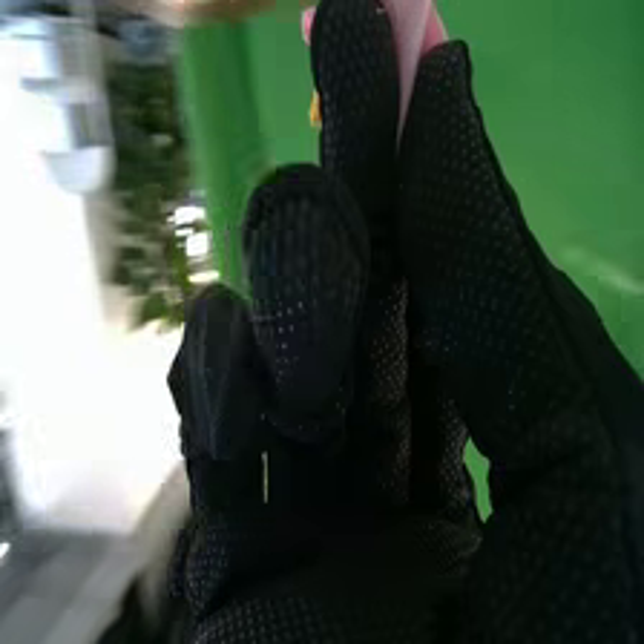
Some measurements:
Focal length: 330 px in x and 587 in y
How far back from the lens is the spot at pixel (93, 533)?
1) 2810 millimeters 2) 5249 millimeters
1
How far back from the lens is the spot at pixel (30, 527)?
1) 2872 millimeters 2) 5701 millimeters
1
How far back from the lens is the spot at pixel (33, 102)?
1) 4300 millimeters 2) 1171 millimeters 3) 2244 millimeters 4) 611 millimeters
3
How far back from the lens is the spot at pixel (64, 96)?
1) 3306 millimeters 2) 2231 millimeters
2
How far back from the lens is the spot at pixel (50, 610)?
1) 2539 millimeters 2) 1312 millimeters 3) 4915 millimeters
1
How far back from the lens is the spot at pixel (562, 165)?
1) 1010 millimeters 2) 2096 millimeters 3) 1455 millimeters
1
